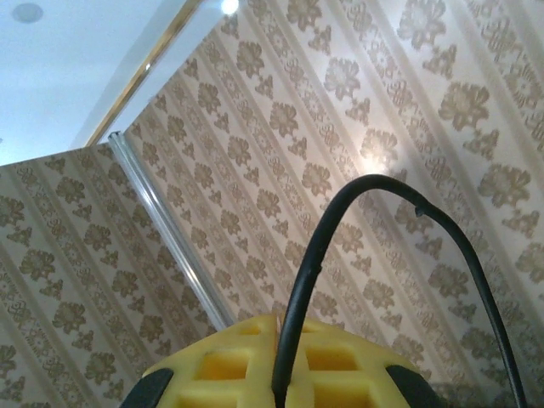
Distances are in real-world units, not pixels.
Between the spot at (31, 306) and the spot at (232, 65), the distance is 26 in.
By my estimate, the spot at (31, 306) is 27 in from the camera.
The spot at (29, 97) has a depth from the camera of 92 in.
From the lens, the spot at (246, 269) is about 34 in away.
